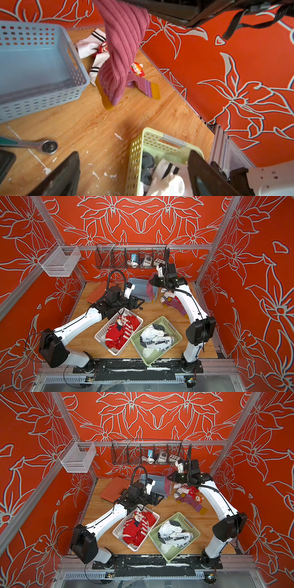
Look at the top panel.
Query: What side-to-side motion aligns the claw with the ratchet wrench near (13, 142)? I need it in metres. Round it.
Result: left 0.24m
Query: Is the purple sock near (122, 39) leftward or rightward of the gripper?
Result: left
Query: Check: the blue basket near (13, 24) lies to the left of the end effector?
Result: yes
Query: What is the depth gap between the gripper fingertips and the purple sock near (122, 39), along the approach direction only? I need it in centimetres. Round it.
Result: ~9cm
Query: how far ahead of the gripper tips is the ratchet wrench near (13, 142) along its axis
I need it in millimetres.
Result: ~116mm
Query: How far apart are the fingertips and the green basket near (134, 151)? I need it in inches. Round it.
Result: ~10in
